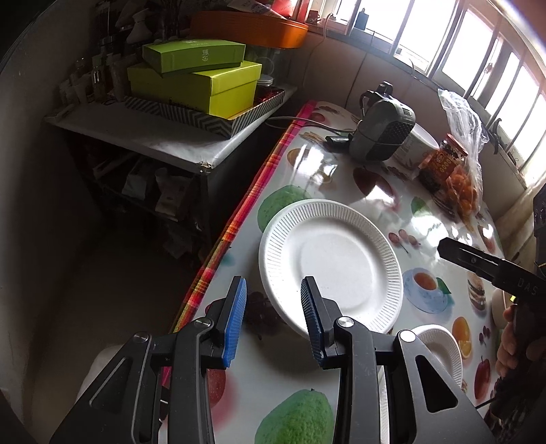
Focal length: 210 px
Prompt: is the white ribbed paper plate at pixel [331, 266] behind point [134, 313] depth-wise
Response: No.

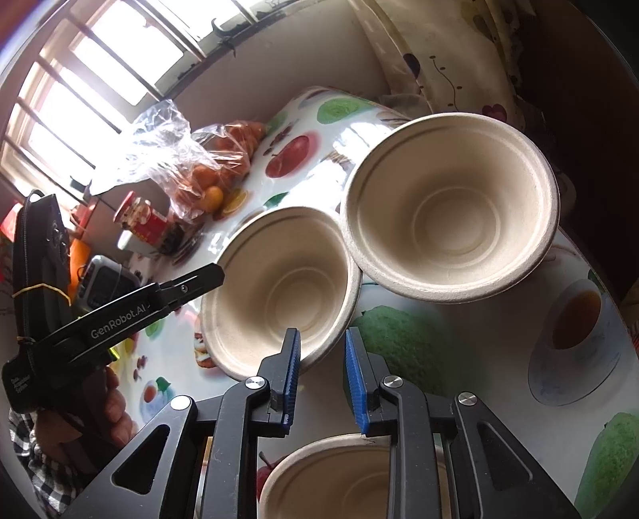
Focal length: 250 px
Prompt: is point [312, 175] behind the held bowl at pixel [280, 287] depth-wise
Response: Yes.

